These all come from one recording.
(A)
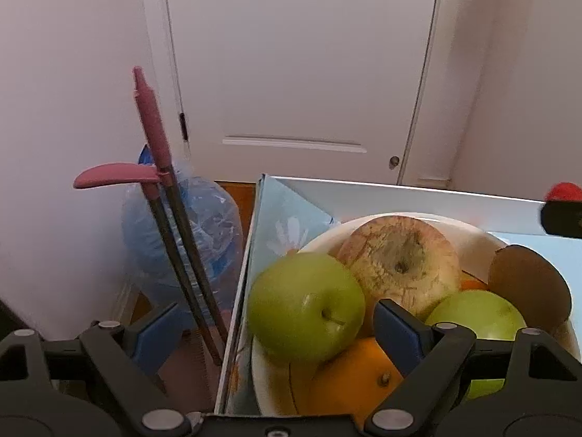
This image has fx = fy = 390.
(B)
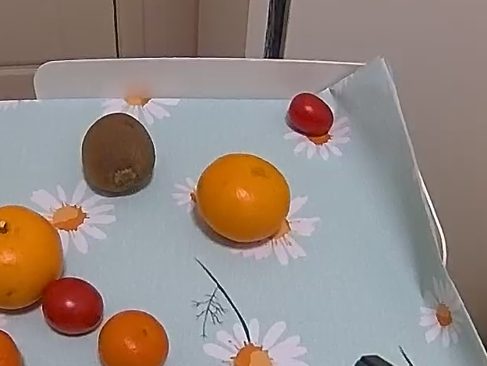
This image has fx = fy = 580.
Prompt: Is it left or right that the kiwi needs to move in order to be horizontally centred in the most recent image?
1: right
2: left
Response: 1

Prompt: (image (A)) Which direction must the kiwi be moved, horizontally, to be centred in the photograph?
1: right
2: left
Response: 2

